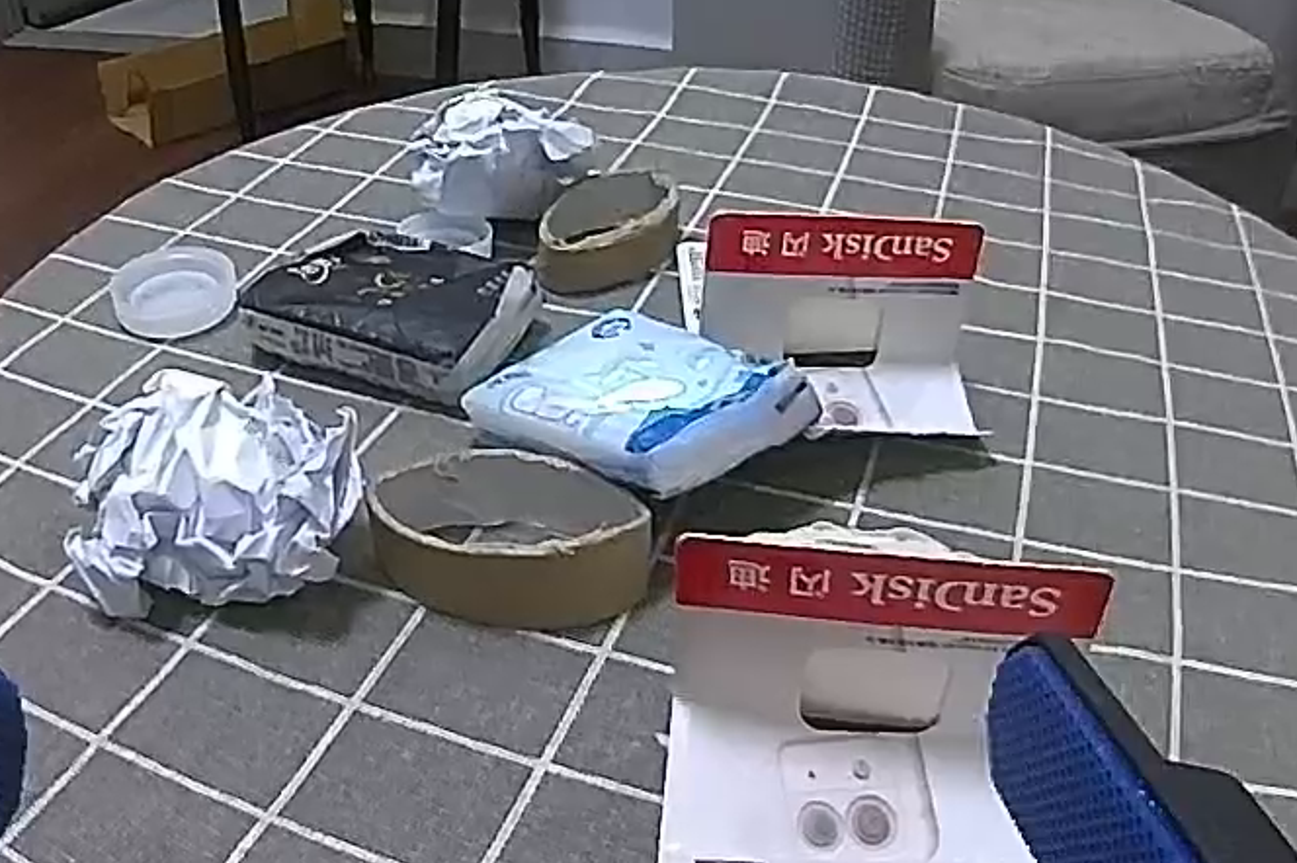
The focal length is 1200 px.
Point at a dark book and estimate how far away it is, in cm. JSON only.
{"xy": [389, 313], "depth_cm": 32.8}
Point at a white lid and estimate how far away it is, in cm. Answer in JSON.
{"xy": [174, 289], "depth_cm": 38.1}
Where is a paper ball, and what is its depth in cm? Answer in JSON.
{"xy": [223, 489], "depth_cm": 24.6}
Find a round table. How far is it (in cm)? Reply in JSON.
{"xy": [1190, 358], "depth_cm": 32.8}
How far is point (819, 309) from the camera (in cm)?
31.7
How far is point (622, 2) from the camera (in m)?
1.892
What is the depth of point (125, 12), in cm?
258.8
